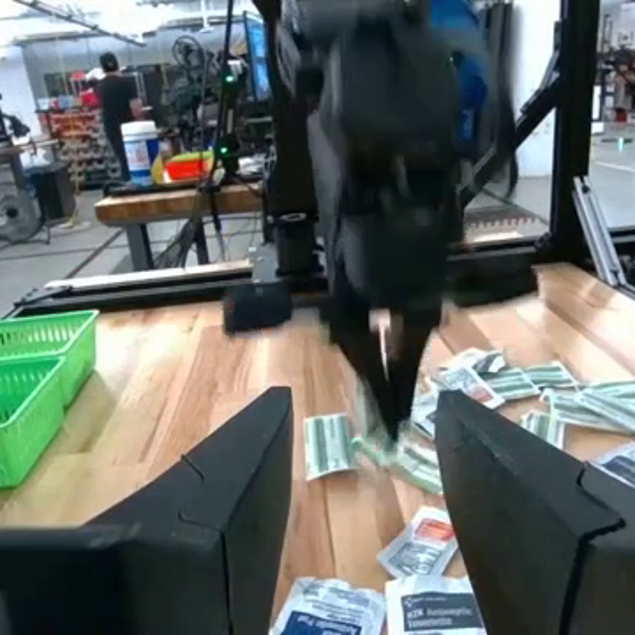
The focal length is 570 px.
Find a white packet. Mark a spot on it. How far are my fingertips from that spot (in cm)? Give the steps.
Where the fingertips would meet: pixel (375, 423), depth ≈ 11.0 cm
White packet: pixel (418, 552), depth ≈ 32.0 cm
Ahead = object depth − fingertip depth = 32.0 − 11.0 = 21.0 cm
Right of the fingertips ≈ 4.4 cm
Down from the fingertips ≈ 11.0 cm
Straight-line distance = √(ahead² + right² + down²) = √(21.0² + 4.4² + 11.0²) = 24.1 cm
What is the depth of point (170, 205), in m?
1.819
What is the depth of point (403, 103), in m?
0.267
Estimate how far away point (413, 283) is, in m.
0.301
